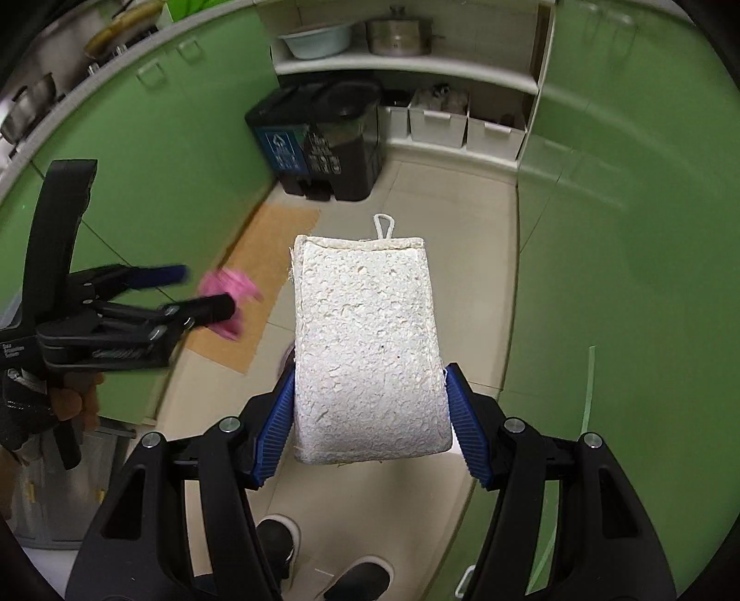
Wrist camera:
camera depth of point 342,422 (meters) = 0.102
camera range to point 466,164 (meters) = 0.965
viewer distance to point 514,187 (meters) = 0.941
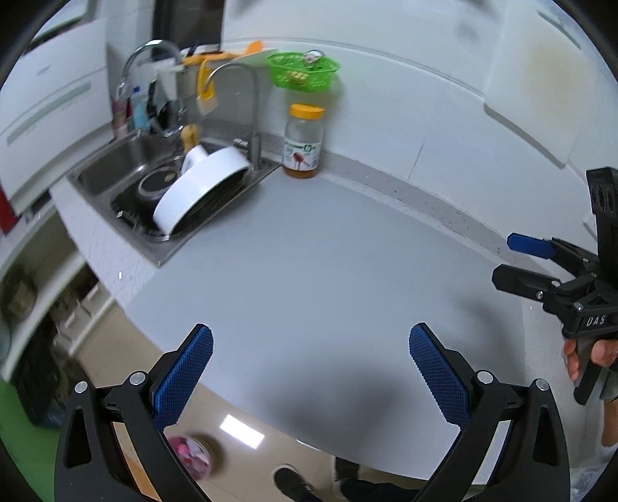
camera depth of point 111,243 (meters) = 0.351
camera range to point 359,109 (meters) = 0.451
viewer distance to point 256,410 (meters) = 0.241
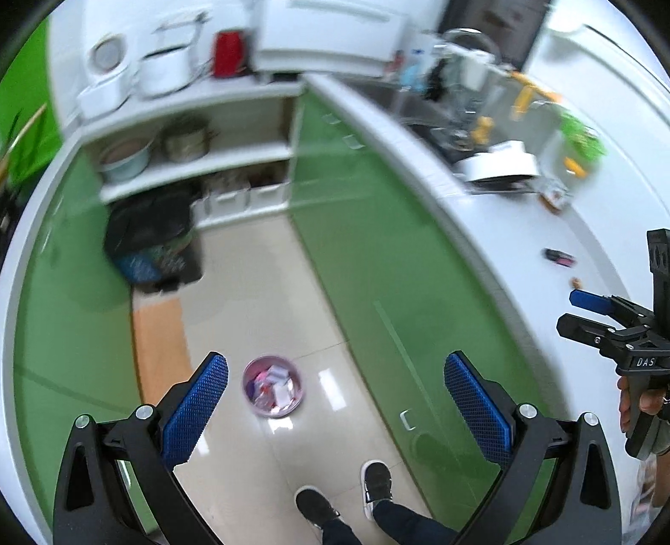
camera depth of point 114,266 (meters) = 0.837
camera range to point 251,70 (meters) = 0.826
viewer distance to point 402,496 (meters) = 0.757
